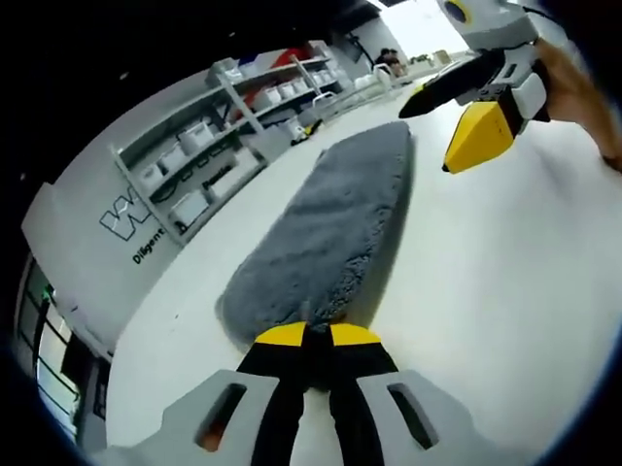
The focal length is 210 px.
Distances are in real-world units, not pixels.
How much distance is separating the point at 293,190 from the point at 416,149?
249 mm

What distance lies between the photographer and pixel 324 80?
10.241ft

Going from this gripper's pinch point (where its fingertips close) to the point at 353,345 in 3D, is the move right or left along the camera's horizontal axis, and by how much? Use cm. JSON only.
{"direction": "right", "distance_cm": 1.9}

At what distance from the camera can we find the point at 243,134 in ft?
8.76

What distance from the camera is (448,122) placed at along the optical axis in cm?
26.1

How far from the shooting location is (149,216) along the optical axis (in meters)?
1.84

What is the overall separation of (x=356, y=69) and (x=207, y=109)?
396.1cm

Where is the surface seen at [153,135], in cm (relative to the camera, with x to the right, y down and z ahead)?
(-176.5, -105.2, 153.8)

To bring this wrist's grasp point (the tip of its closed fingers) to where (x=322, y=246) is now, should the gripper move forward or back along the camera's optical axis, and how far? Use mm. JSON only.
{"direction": "forward", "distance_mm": 31}

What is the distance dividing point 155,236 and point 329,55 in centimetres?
498.7

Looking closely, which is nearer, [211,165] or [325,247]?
[325,247]

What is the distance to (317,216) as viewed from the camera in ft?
0.63

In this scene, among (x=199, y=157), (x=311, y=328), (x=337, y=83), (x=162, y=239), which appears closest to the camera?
(x=311, y=328)

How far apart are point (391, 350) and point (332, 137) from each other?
0.70m

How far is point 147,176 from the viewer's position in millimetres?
1486

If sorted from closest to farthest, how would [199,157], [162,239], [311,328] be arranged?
[311,328] → [162,239] → [199,157]

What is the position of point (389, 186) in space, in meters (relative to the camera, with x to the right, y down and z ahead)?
(0.067, -0.041, 0.176)

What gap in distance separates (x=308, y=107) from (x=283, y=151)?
221.5 cm

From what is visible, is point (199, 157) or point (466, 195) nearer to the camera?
point (466, 195)

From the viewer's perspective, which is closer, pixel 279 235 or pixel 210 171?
pixel 279 235

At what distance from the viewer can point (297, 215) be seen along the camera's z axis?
0.709 ft

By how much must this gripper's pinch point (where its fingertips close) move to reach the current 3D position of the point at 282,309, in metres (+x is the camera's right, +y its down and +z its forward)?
(-0.019, 0.000, 0.004)

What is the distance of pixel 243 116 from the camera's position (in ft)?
8.70

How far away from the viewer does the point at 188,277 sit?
1.368ft

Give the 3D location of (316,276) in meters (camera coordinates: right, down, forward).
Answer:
(0.001, 0.029, 0.135)

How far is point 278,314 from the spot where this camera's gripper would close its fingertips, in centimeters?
2.2

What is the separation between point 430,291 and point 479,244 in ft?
0.16
